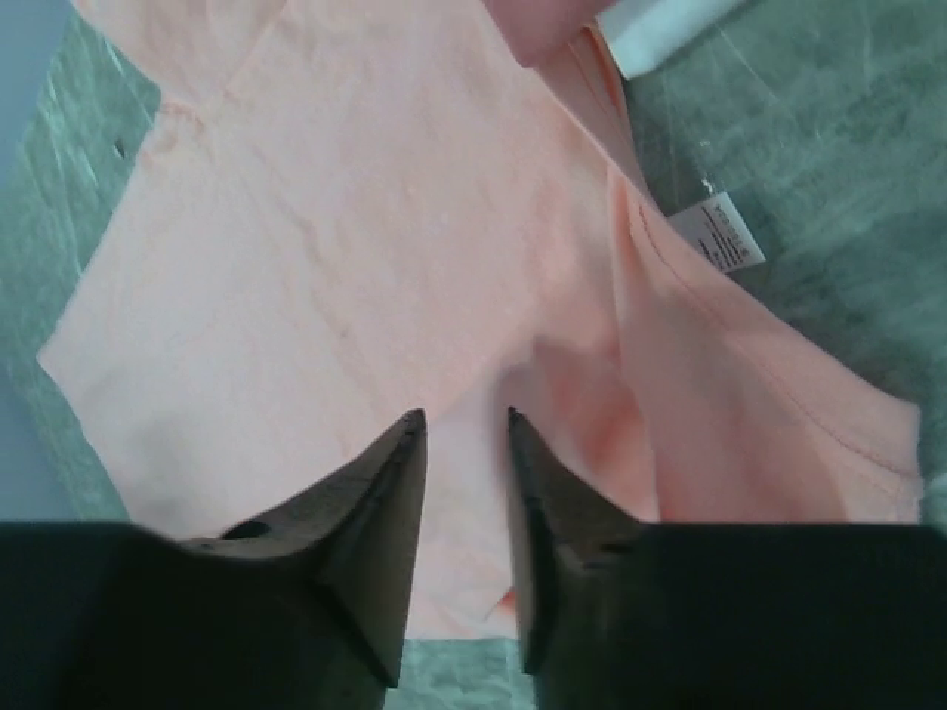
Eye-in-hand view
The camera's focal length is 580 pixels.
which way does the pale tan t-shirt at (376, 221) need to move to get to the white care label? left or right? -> right
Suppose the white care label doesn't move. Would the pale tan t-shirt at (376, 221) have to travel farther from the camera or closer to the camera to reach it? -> closer
